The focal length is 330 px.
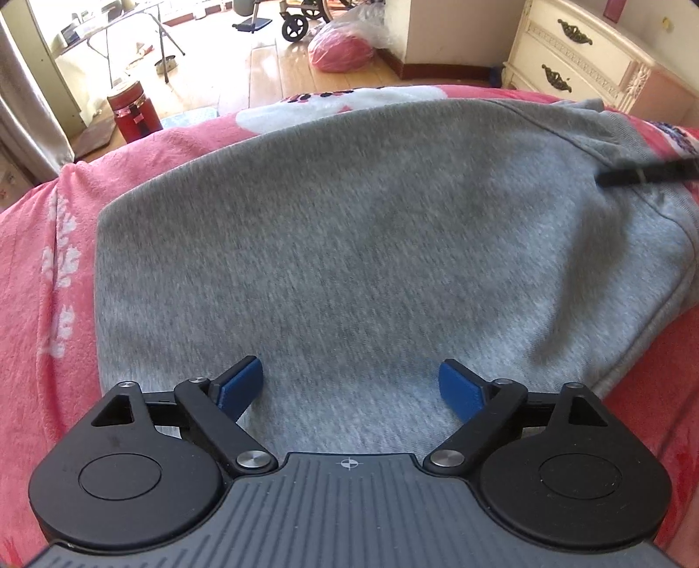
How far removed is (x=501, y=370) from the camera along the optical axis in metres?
0.154

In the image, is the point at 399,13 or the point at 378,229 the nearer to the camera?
the point at 378,229

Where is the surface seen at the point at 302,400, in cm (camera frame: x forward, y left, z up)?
(15.2, 2.4, -5.4)

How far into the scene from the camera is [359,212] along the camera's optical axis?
0.607 feet

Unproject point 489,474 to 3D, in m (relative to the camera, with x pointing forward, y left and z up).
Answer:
(0.052, -0.026, -0.036)

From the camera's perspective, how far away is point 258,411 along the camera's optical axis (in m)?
0.148

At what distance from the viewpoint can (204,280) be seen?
6.67 inches

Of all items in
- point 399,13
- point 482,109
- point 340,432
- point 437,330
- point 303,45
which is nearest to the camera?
point 340,432

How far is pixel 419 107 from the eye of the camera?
0.662ft

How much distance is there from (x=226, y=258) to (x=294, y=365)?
0.234 ft

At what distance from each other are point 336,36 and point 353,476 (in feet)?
4.708

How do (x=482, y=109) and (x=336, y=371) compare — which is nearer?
(x=336, y=371)

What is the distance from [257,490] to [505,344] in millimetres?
151

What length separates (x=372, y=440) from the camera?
144mm

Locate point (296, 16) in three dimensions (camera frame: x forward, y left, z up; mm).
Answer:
(1194, 277, 1352)

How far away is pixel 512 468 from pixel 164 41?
220.6cm

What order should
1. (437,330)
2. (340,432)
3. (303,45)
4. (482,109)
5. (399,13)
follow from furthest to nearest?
(303,45) > (399,13) > (482,109) > (437,330) > (340,432)

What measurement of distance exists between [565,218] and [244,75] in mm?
1500

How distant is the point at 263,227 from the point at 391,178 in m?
0.082

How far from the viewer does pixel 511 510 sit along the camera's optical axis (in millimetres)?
40

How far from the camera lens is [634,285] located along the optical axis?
0.174m

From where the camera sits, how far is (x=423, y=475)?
0.054 metres

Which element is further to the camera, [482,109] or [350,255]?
[482,109]
